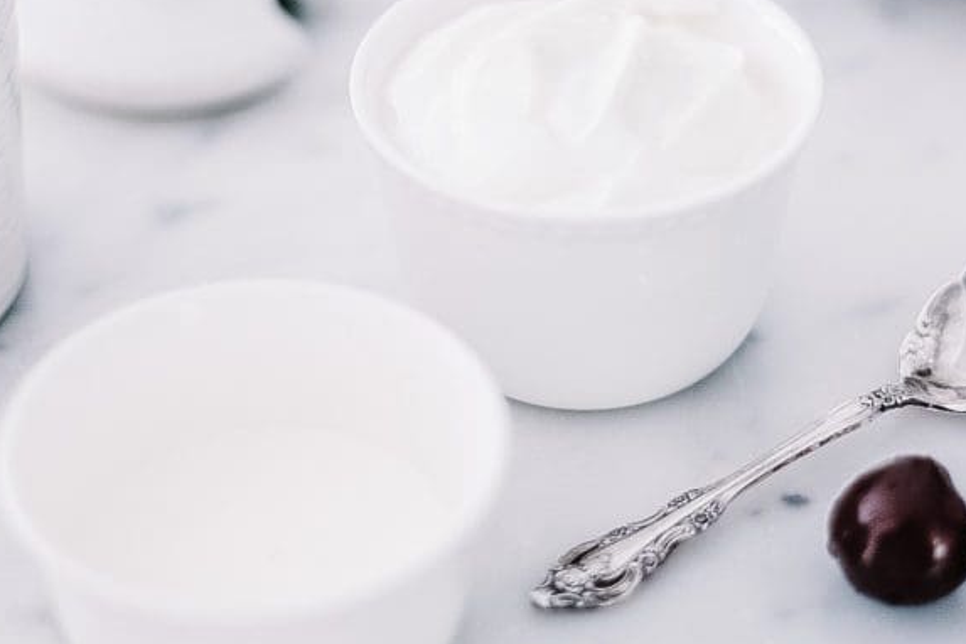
Let me know the depth of the silver spoon at (938, 375).
[1] 1603 millimetres
[2] 493 millimetres
[3] 730 millimetres
[4] 1082 millimetres
Answer: 2
What's the length of the vector from the whipped white yogurt at (587, 105) to the silver spoon at (938, 375)?
[1] 77 millimetres
[2] 18 millimetres
[3] 37 millimetres
[4] 9 millimetres
Answer: 1
Between point (152, 349) and point (295, 100), what's closest to the camera?
[1] point (295, 100)
[2] point (152, 349)
Answer: 2
Determine whether the whipped white yogurt at (587, 105) is positioned at a distance of less than 260 millimetres from the camera.
[1] No
[2] Yes
Answer: 1
Give me the range from the camera to point (690, 80).
[1] 2087 millimetres
[2] 1000 millimetres
[3] 4354 millimetres
[4] 479 millimetres
Answer: 4
What's the camera depth reading for point (450, 96)?
[1] 229 millimetres
[2] 483 millimetres
[3] 109 millimetres
[4] 52 millimetres
Answer: 2
In three-dimensional space, how far apart are point (295, 100) and point (152, 349)?
[1] 223 millimetres
[2] 138 millimetres
Answer: 2
